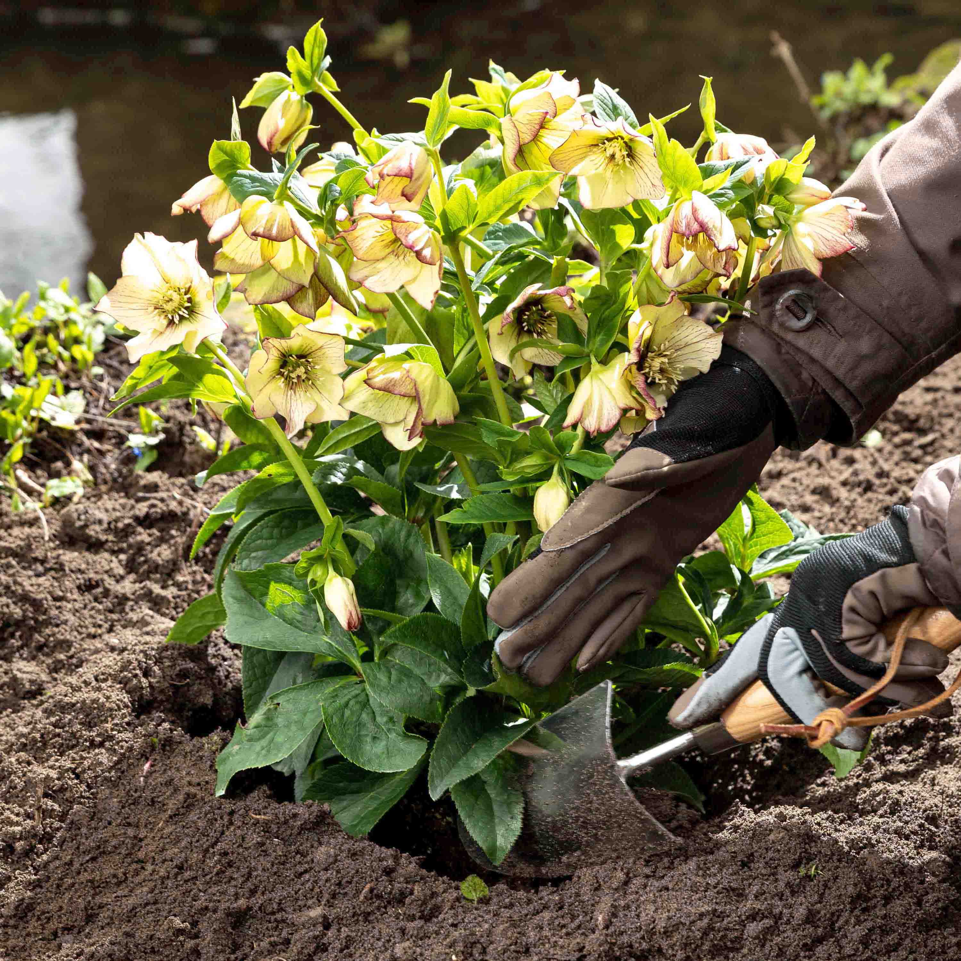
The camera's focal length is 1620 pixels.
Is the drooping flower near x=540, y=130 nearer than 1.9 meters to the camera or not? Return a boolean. True
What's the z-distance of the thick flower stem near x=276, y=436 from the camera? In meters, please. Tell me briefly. Somewhere near 0.810 meters.
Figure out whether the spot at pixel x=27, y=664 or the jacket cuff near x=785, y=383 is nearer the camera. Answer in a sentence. The jacket cuff near x=785, y=383 is nearer the lens.
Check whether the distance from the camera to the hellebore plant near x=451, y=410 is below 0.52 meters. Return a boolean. False
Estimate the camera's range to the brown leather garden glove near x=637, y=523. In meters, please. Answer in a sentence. I'd estimate 0.819 meters.
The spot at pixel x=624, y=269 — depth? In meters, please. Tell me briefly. 0.801 meters or so.
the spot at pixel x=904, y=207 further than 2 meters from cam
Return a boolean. False
